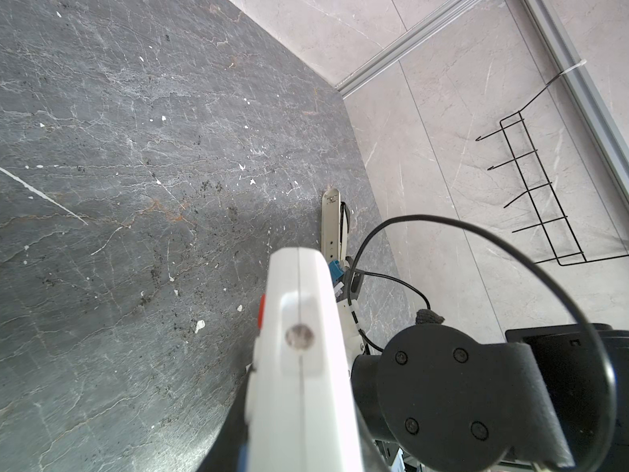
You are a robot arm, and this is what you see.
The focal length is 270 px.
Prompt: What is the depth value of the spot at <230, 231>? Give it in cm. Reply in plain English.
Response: The camera is 32.0 cm from the spot at <230, 231>.

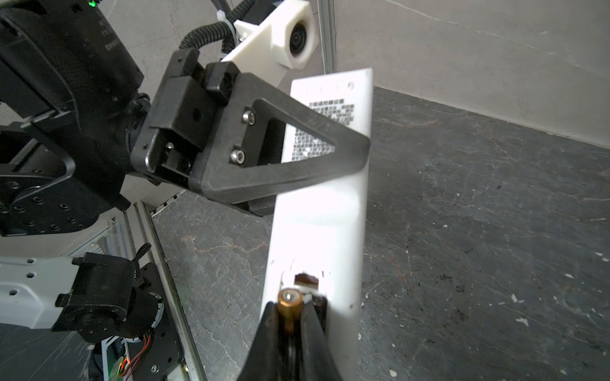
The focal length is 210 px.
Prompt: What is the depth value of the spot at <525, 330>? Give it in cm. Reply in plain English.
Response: The camera is 25.3 cm from the spot at <525, 330>.

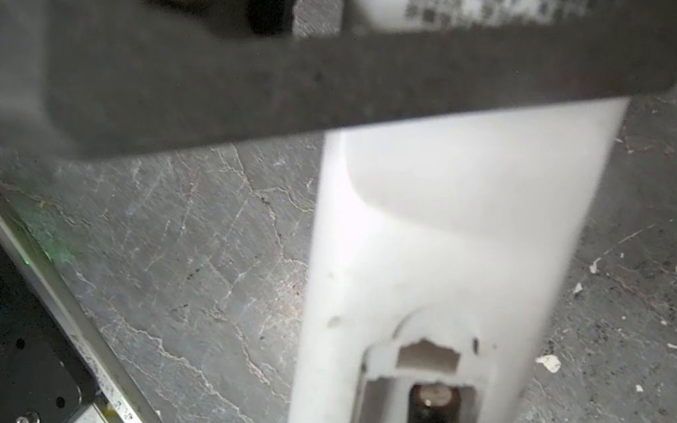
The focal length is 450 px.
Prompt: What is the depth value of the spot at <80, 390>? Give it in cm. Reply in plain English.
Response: The camera is 28.9 cm from the spot at <80, 390>.

